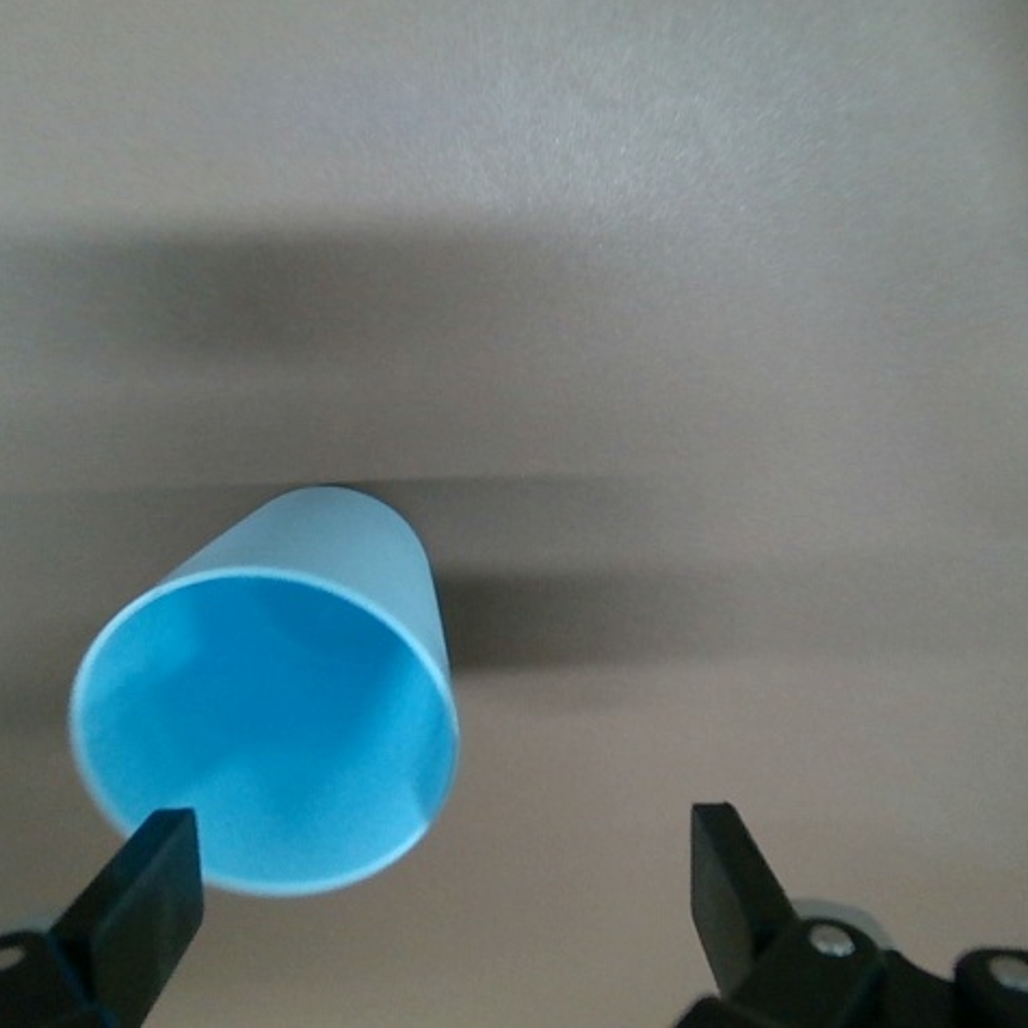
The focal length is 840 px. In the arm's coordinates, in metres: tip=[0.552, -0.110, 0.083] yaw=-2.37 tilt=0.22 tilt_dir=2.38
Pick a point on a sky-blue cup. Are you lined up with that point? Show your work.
Sky-blue cup: pixel (325, 620)
Going straight down, the gripper lands at: (450, 773)
Error right in the image ≈ -0.038 m
Error up in the image ≈ 0.002 m
Image right, in the arm's axes = (cos(yaw), sin(yaw)) = (cos(-2.37), sin(-2.37)) = (-0.717, -0.697)
Image up, in the arm's axes = (-sin(yaw), cos(yaw)) = (0.697, -0.717)
Move = error right × image right + error up × image up = -0.038 × (-0.717, -0.697) + 0.002 × (0.697, -0.717) = (0.029, 0.025) m
Target = tip + move = (0.552, -0.110) + (0.029, 0.025) = (0.581, -0.085) m
Length of the move = √(0.029² + 0.025²) = 0.038 m
Lined up (within 0.02 m)? 0.038 ≥ 0.02, so no
